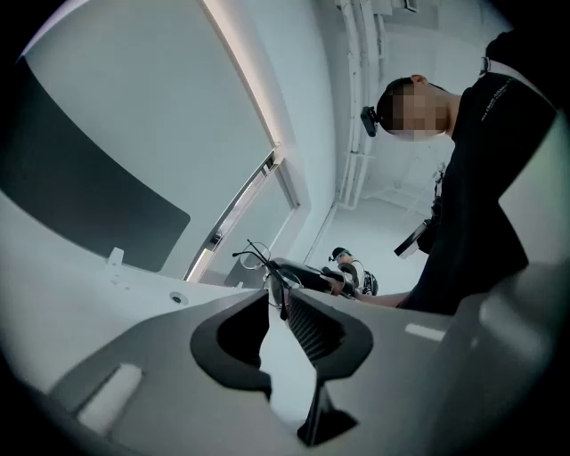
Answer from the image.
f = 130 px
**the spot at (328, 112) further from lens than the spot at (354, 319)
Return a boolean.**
True

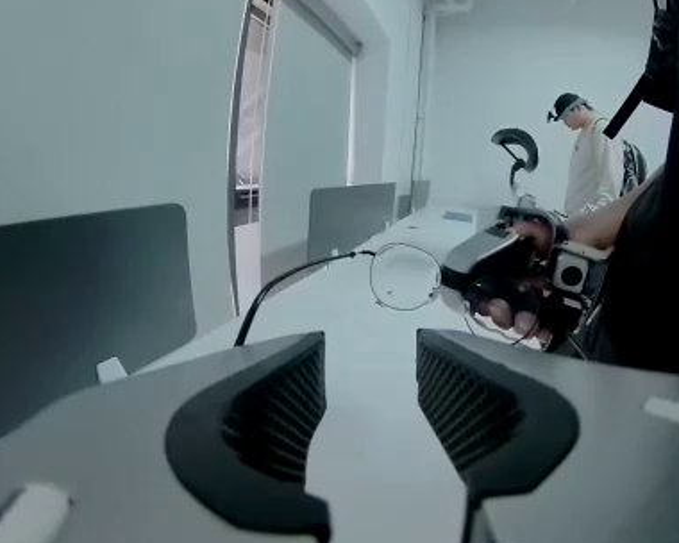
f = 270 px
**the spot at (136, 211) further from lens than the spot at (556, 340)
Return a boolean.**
True

